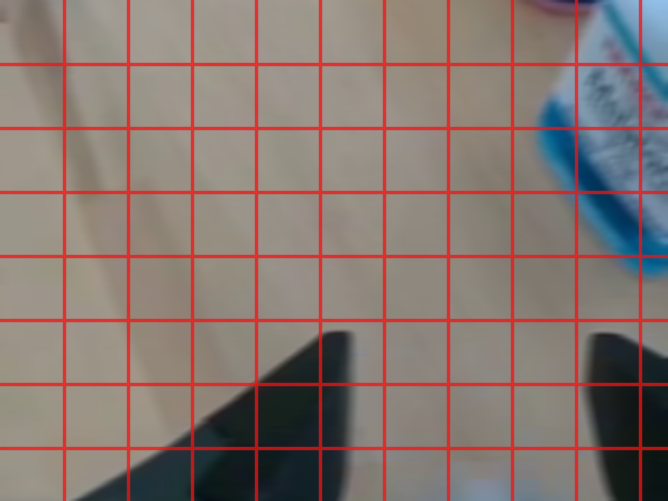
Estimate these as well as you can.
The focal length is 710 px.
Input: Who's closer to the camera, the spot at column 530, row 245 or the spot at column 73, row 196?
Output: The spot at column 530, row 245.
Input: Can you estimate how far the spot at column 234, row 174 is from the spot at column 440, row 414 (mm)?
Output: 73 millimeters.
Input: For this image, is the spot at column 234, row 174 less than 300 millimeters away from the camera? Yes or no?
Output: Yes.
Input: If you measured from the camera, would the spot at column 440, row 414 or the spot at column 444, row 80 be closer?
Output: The spot at column 440, row 414.
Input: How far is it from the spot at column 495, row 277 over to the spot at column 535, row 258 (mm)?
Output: 11 millimeters.
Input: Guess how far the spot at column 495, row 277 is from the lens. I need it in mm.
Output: 159 millimeters.
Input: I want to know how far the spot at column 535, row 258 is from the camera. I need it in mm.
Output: 161 millimeters.
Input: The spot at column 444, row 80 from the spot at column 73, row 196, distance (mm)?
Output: 209 millimeters.
